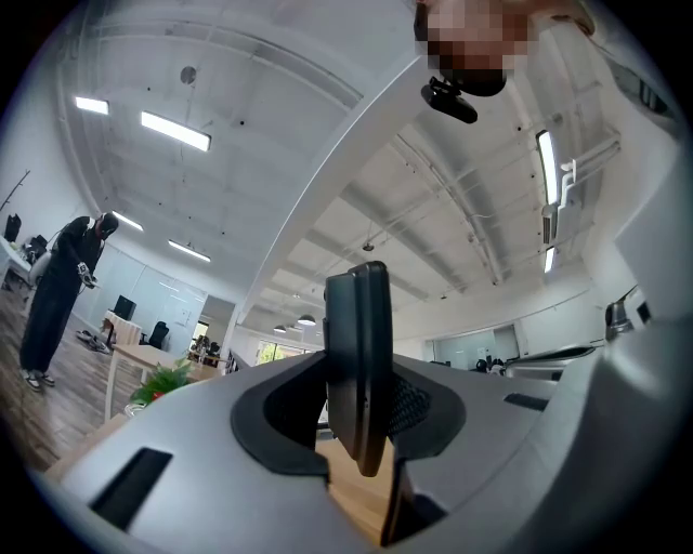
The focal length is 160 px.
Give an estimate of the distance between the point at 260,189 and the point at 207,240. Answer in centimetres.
Around 286.9 cm.
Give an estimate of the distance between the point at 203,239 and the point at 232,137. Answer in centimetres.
Around 344.3 cm.
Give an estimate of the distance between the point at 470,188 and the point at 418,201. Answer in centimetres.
Around 89.2 cm.
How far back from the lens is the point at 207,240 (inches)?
157.2 in, roughly.
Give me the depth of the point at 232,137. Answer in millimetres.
Roughly 1815 mm.
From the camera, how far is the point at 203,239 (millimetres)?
The depth is 3947 mm.
